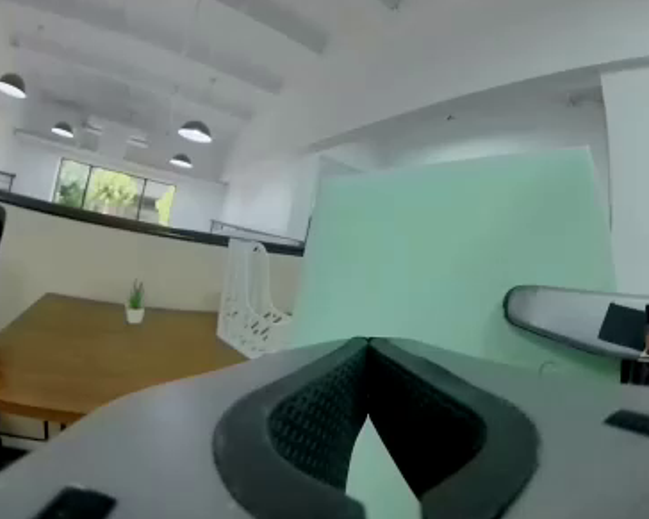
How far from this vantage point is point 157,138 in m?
5.243

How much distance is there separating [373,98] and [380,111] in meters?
0.198

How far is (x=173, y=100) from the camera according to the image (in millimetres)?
4296

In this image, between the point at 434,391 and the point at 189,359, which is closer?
the point at 434,391

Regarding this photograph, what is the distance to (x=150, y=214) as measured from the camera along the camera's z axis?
5.690 meters

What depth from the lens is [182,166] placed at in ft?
18.794

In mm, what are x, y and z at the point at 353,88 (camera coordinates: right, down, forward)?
(259, -1716, 2342)

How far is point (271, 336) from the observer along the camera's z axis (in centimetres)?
70.5

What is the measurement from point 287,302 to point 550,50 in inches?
77.26

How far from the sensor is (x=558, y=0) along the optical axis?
75.0 cm

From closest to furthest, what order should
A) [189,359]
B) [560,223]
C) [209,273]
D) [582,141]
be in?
1. [560,223]
2. [189,359]
3. [209,273]
4. [582,141]

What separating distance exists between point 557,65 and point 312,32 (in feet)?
9.943

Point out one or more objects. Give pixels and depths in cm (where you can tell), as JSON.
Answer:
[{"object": "folder", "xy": [457, 252]}, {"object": "file holder", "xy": [255, 305], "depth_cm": 80.8}]

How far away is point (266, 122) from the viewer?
413.5 cm

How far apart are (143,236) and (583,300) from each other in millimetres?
1094

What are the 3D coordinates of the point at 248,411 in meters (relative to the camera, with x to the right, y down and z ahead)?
(-0.020, 0.039, 0.066)

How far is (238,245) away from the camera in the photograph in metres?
0.782

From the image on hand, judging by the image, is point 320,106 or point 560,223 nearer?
point 560,223
